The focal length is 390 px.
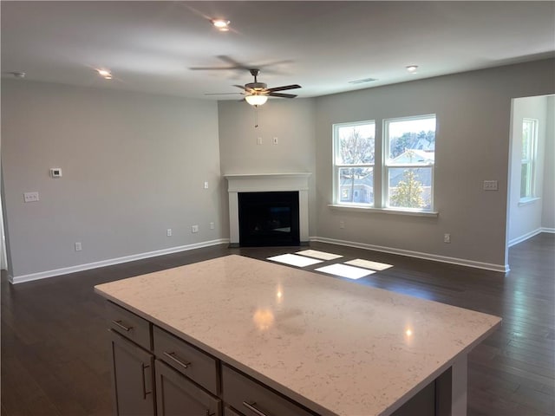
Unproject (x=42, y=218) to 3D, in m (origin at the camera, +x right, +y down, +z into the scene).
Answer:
(-3.18, 0.15, 5.29)

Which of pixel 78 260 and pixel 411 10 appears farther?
pixel 78 260

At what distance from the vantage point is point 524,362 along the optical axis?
287 cm

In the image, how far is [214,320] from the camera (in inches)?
59.6

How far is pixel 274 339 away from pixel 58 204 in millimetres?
5106

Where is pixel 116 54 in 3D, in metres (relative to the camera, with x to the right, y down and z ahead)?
(-1.63, -1.56, 3.94)

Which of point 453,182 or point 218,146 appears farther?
point 218,146

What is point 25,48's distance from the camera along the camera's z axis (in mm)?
3707

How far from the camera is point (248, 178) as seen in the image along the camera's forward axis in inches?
275

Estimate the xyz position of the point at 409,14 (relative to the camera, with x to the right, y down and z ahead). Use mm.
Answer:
(1034, -1516, 3051)

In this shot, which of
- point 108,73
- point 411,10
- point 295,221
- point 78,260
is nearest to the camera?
point 411,10

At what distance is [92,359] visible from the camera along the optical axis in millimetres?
3059

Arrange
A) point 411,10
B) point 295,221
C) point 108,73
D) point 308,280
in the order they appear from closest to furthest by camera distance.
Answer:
point 308,280 < point 411,10 < point 108,73 < point 295,221

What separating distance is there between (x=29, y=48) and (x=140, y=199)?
2.91m

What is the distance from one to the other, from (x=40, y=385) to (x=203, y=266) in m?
1.55

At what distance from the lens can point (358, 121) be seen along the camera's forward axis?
650 centimetres

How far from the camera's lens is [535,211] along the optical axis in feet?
24.7

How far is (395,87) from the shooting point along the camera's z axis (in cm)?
596

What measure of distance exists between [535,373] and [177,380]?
2.55 meters

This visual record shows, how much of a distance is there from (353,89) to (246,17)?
3.69 metres

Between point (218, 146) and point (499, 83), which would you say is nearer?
point (499, 83)

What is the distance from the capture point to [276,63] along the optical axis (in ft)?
14.8

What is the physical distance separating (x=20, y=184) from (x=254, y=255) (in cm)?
339
